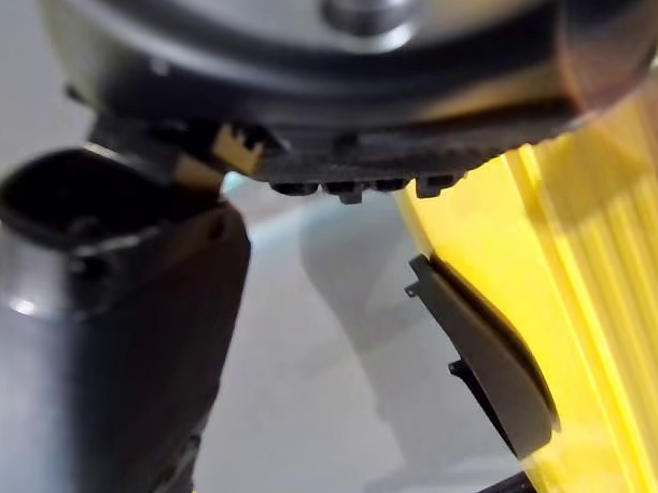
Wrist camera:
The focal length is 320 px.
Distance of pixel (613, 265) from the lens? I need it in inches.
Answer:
5.5 inches
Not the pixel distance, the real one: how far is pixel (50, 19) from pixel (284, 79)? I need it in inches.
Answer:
1.3 inches
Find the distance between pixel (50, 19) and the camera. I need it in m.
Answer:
0.044 metres
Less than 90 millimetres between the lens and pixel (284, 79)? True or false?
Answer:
true
